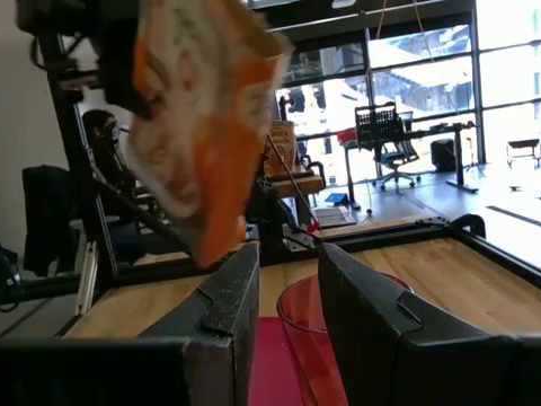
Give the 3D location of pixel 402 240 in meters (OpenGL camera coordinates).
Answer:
(0.276, -0.079, -0.770)

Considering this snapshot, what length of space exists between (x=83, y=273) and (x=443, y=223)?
29.46 inches

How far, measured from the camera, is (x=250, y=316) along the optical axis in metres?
0.080

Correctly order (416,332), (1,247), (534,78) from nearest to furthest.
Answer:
(416,332) → (1,247) → (534,78)

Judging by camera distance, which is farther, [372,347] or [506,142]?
[506,142]

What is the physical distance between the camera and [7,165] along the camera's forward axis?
3544 mm

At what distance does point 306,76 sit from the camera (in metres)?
4.294

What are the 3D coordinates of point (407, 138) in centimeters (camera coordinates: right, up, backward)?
(154.9, 73.3, -418.1)

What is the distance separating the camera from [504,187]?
4042mm

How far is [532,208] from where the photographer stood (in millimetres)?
3558

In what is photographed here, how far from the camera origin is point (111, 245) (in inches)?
30.43

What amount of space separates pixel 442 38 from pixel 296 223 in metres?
4.282

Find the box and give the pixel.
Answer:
(198, 147)

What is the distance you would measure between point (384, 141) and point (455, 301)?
3.917 m

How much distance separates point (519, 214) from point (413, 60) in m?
2.021

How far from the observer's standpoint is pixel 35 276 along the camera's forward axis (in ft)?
2.847

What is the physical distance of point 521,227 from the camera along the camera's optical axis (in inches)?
125.75

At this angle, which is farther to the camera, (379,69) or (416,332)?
(379,69)
